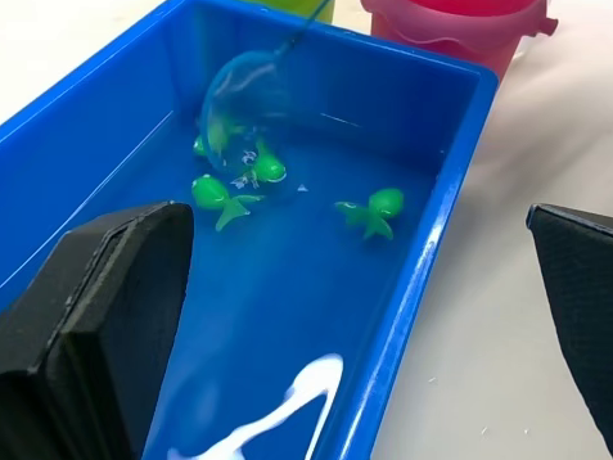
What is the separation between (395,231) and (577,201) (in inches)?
5.11

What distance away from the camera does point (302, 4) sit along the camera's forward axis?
0.987ft

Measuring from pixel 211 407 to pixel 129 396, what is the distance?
13.2 centimetres

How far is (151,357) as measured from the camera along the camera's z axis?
0.244 ft

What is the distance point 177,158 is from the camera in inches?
11.05

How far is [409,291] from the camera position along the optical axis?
154 mm

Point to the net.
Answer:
[243,89]

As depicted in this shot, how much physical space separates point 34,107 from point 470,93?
0.652ft

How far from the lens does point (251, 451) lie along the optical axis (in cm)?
17.9

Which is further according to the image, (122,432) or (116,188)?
(116,188)

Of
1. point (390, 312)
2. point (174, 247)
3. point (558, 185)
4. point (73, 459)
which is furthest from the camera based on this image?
point (558, 185)

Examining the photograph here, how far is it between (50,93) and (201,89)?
0.326 ft

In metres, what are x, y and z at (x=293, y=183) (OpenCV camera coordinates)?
(-0.007, -0.025, 0.273)

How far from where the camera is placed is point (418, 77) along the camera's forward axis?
0.259 m

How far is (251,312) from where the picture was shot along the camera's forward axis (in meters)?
0.220

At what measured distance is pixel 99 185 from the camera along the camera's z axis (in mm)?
260

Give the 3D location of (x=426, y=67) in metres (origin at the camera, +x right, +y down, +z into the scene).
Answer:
(0.060, -0.082, 0.255)

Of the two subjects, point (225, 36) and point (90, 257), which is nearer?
point (90, 257)
